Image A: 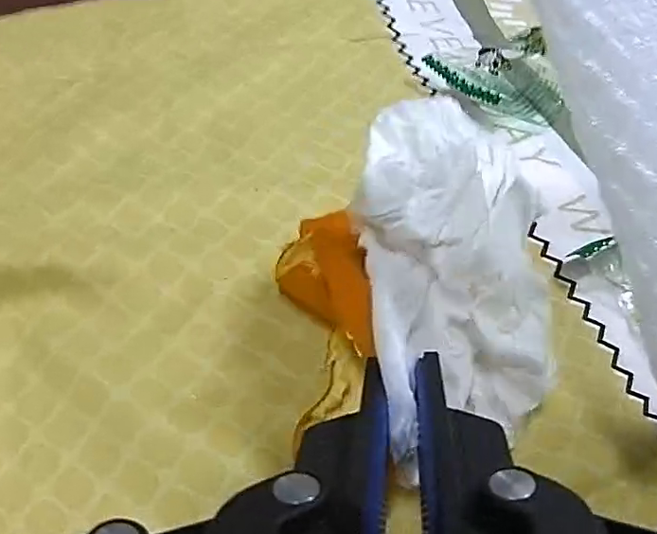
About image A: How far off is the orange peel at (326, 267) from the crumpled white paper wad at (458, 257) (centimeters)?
3.9
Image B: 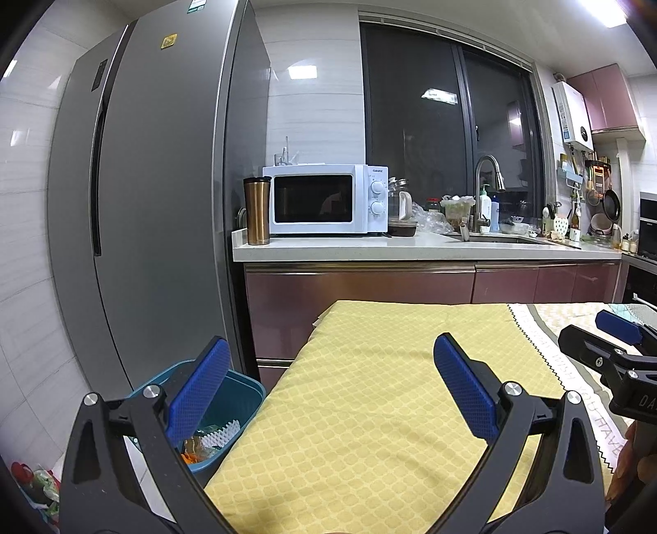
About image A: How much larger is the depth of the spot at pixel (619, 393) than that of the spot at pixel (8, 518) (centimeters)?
4.4
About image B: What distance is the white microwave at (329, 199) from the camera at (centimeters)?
87.0
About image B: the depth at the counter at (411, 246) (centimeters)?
71.0
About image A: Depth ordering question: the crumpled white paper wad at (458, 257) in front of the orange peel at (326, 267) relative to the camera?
yes
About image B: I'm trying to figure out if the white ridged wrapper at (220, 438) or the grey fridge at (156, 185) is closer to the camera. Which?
white ridged wrapper
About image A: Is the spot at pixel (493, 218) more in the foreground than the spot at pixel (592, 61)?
no
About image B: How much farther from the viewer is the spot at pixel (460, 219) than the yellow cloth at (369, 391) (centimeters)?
89.9
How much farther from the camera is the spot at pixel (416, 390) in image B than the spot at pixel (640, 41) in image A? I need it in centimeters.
14.0
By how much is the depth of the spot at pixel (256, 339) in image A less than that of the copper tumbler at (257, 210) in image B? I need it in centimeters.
55.0
